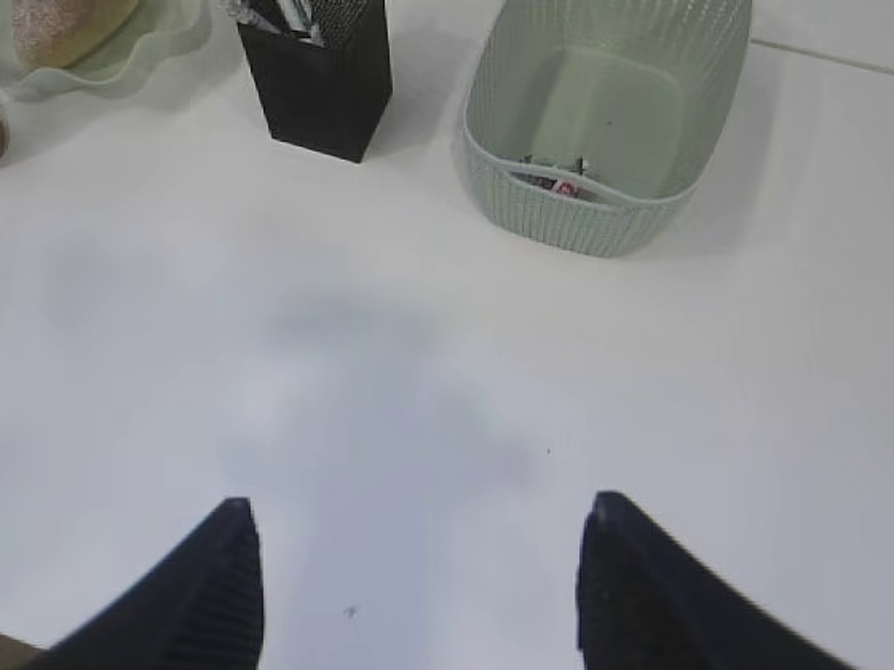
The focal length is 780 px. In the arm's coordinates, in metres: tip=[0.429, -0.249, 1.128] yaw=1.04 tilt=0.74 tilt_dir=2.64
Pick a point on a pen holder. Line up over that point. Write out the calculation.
Pen holder: pixel (326, 94)
Going straight down, the gripper lands at: (422, 582)
Gap right in the picture ≈ -0.060 m
Gap up in the picture ≈ 0.307 m
Picture right, in the arm's axes = (cos(yaw), sin(yaw)) = (cos(1.04), sin(1.04)) = (0.506, 0.862)
Picture up, in the arm's axes = (-sin(yaw), cos(yaw)) = (-0.862, 0.506)
Move = gap right × picture right + gap up × picture up = -0.060 × (0.506, 0.862) + 0.307 × (-0.862, 0.506) = (-0.295, 0.104) m
New position = tip + move = (0.429, -0.249) + (-0.295, 0.104) = (0.134, -0.145) m
Distance to move = √((-0.295)² + 0.104²) = 0.313 m
Lined up to begin with (within 0.02 m)? 0.313 ≥ 0.02, so no
